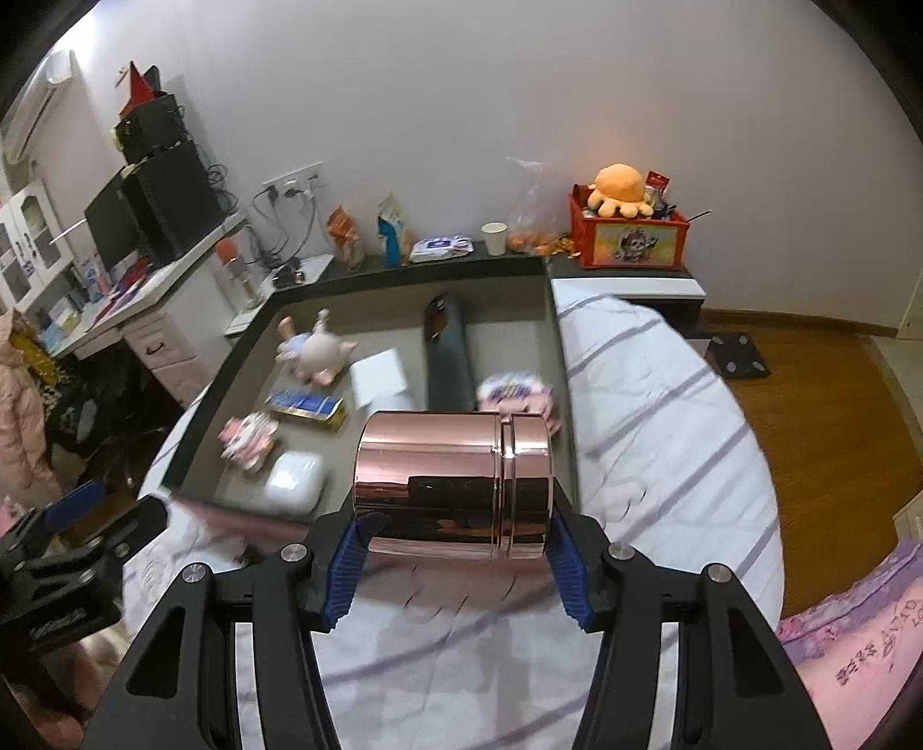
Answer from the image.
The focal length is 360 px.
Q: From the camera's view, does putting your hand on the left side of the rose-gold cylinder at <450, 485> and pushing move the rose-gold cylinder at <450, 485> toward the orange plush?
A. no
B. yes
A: B
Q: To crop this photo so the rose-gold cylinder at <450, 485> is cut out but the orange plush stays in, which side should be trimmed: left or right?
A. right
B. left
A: B
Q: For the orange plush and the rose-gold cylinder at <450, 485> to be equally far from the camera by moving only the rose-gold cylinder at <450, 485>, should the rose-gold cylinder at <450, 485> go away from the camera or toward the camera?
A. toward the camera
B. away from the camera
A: B
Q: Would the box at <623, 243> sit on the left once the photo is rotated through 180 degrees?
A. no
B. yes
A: B
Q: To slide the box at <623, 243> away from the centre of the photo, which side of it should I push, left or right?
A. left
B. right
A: A
